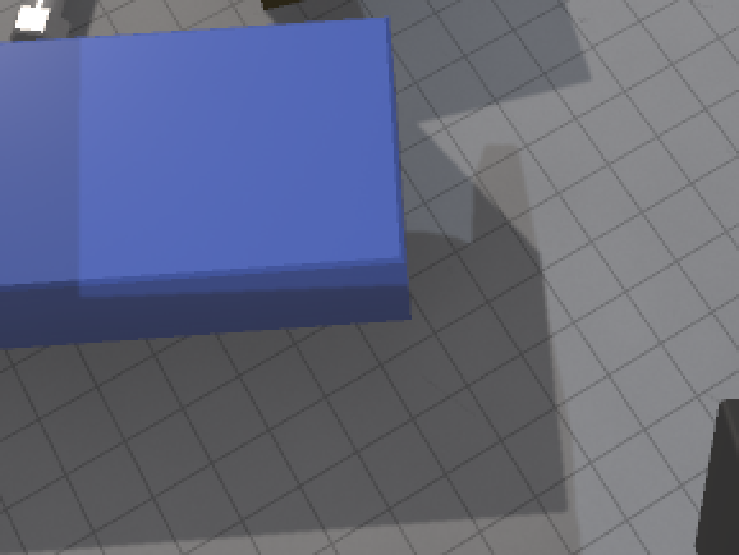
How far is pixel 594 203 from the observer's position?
0.229 meters

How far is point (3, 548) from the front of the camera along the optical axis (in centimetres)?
21.7

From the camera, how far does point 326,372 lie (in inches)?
8.76

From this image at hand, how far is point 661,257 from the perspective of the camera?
0.739ft

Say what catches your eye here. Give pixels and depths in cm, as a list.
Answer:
- block (14, 195): 20.0 cm

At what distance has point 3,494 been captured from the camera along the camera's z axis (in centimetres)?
22.0
